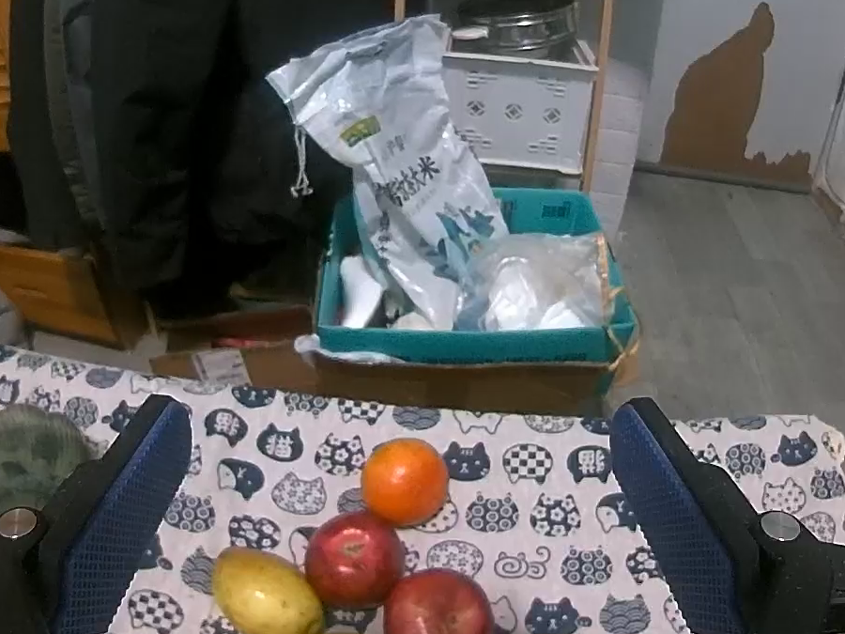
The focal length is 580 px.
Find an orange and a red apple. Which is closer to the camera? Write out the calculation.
Orange: at (404, 480), depth ≈ 38.4 cm
Red apple: at (439, 620), depth ≈ 30.1 cm
Depths: 30.1 < 38.4
Answer: red apple
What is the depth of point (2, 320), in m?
0.95
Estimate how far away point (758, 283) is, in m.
1.25
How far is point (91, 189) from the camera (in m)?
0.69
